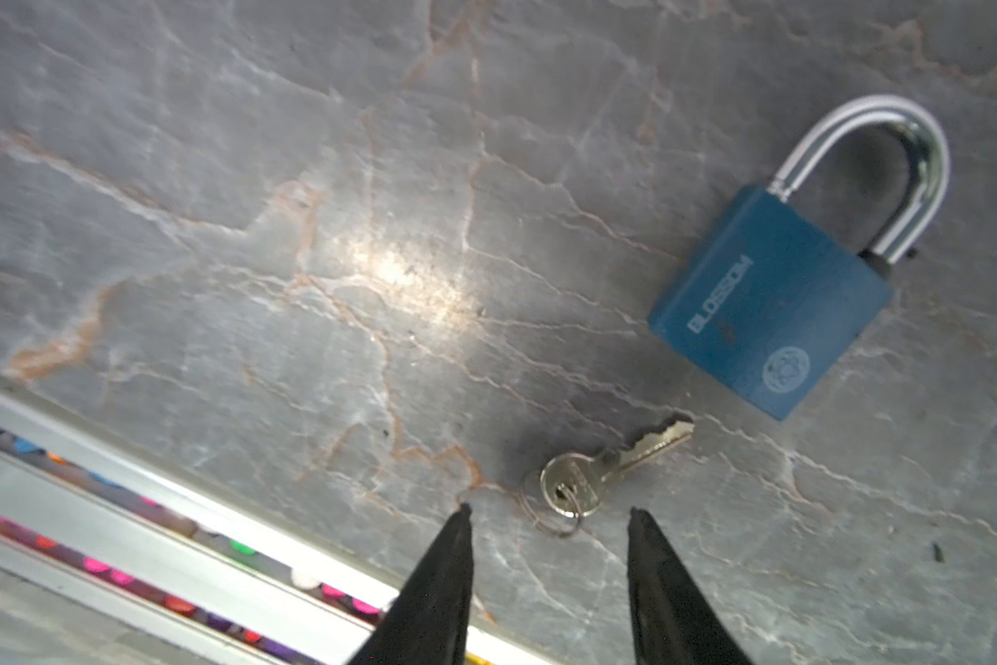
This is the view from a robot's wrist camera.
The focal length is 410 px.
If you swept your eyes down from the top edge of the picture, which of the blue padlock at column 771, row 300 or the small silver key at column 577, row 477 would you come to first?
the blue padlock
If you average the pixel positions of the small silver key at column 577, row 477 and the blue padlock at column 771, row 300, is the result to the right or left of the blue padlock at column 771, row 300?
left
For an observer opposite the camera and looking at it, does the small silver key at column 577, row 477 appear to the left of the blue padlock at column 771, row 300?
no
